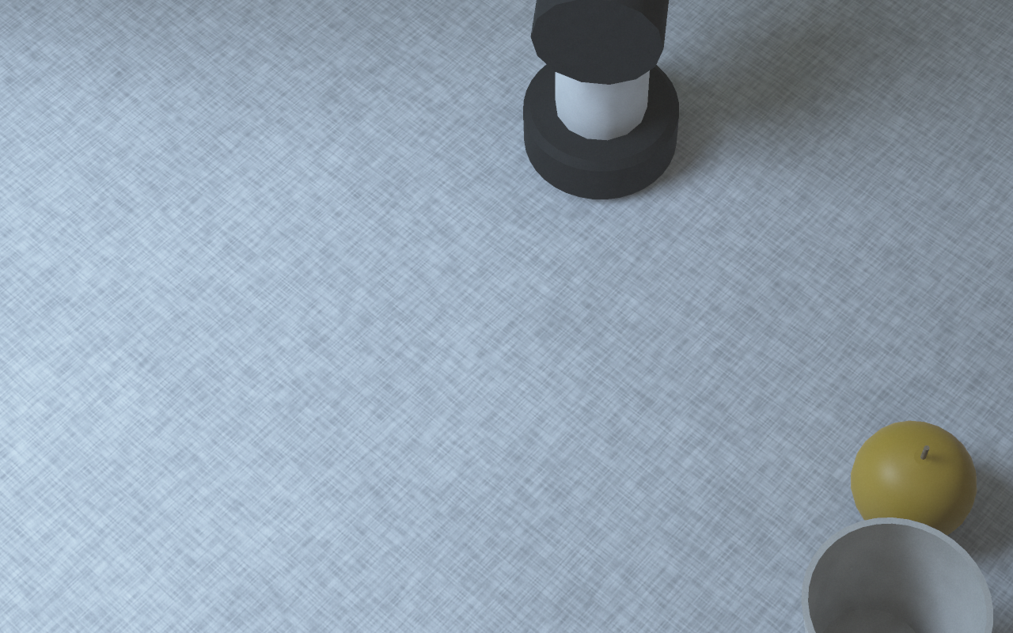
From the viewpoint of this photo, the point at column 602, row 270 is 963 millimetres away.
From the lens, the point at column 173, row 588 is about 876 millimetres away.
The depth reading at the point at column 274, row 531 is 890 millimetres.
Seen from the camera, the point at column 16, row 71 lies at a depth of 1046 millimetres.
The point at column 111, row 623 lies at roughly 867 millimetres from the camera.
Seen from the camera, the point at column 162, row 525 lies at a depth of 893 millimetres.
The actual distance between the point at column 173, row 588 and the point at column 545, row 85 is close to 342 millimetres.
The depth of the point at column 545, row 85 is 985 millimetres.
